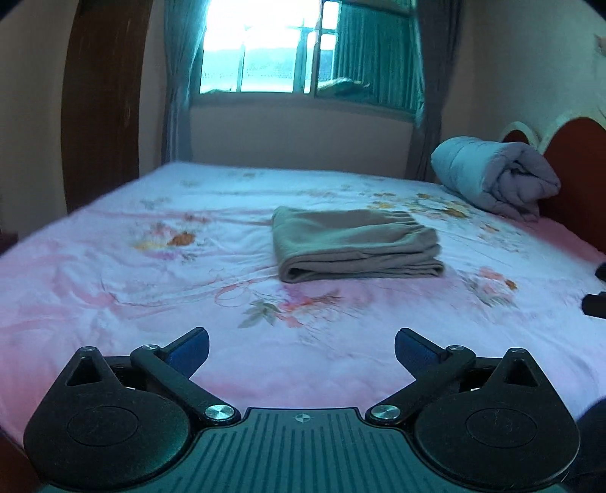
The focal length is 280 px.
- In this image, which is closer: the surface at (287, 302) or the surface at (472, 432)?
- The surface at (472, 432).
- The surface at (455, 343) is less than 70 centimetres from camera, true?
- Yes.
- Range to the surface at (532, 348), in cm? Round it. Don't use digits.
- Twenty-eight centimetres.
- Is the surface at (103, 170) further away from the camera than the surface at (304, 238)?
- Yes.
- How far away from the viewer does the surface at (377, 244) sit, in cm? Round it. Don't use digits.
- Forty-four centimetres.
